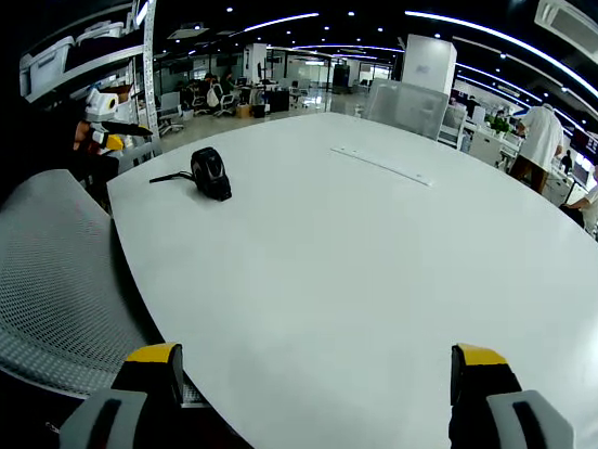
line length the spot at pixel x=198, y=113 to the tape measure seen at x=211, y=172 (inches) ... 220
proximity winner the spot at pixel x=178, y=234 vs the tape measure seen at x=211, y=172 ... spot at pixel x=178, y=234
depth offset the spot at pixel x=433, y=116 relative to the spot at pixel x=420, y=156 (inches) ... 9
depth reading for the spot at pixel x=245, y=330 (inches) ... 9
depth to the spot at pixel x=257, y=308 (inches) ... 10
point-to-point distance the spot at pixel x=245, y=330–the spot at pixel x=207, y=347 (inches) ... 2
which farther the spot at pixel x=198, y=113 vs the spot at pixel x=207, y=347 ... spot at pixel x=198, y=113
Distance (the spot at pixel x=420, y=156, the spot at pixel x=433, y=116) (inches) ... 19
